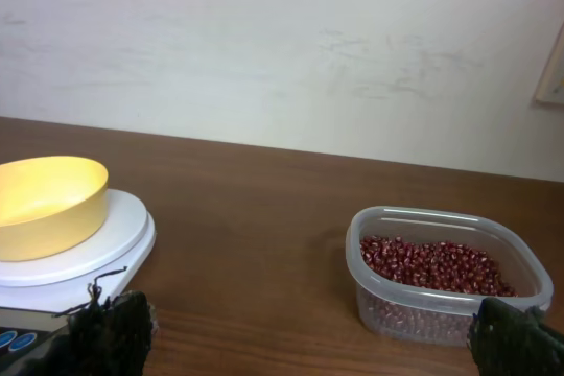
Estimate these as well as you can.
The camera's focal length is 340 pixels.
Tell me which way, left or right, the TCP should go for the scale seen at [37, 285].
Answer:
Left.
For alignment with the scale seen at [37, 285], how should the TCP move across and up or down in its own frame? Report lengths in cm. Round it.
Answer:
Left 23 centimeters, down 11 centimeters.
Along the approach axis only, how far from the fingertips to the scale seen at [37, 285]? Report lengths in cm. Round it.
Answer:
14 centimeters.
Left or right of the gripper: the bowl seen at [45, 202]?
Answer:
Left.
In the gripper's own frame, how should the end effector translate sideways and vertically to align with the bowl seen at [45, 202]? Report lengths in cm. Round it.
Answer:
Left 28 centimeters, down 8 centimeters.
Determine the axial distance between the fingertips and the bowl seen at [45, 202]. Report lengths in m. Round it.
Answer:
0.23 meters.
